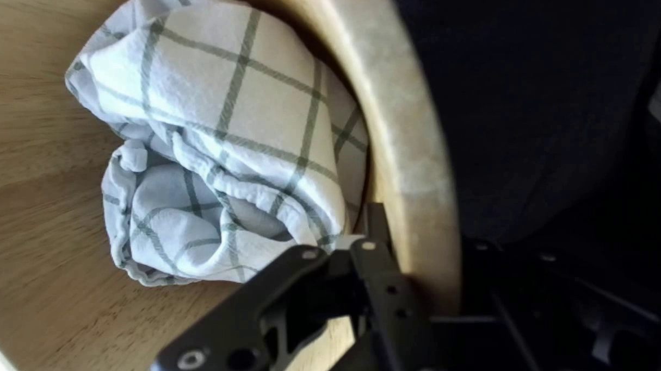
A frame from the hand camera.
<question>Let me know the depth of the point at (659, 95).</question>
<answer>39.6 centimeters</answer>
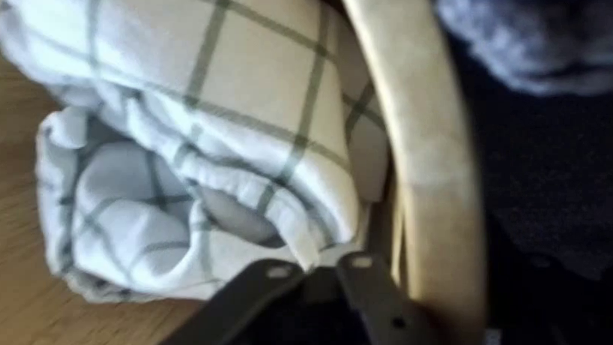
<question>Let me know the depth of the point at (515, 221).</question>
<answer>24.5 centimeters</answer>
